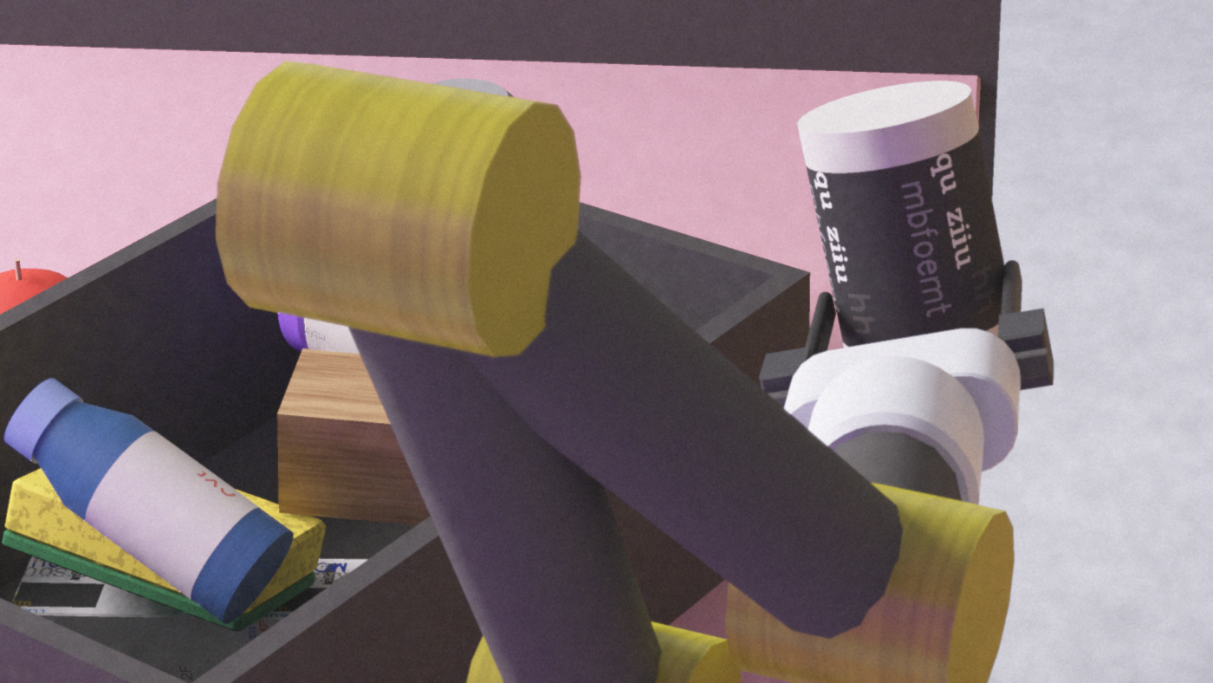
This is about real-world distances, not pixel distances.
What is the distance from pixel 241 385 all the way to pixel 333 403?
205 millimetres

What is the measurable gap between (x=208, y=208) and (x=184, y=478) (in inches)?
10.00

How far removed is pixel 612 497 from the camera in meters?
1.175

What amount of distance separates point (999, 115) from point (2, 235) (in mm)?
1931

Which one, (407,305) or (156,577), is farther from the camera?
(156,577)

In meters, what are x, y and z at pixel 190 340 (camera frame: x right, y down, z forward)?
(-0.186, -0.001, 1.327)

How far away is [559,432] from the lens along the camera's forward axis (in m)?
0.740

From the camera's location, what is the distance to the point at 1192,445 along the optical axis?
270.0 cm

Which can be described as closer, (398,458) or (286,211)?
(286,211)

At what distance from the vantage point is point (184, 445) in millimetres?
1344

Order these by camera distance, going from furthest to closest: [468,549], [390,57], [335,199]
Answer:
[390,57], [468,549], [335,199]

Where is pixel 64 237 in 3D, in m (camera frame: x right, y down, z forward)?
(-0.286, -0.055, 1.568)

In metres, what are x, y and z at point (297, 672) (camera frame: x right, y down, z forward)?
(-0.107, 0.115, 1.033)

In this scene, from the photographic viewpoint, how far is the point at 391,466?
1167mm

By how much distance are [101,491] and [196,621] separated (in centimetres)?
10.4

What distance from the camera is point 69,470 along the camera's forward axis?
3.596 feet

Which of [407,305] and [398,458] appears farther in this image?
[398,458]

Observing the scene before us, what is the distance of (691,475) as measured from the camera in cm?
75.8

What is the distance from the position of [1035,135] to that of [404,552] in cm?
230.2

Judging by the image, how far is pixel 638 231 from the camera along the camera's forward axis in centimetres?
129.3

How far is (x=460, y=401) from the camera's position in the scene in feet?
2.378

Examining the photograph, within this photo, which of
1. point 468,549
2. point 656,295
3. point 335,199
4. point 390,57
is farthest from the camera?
point 390,57
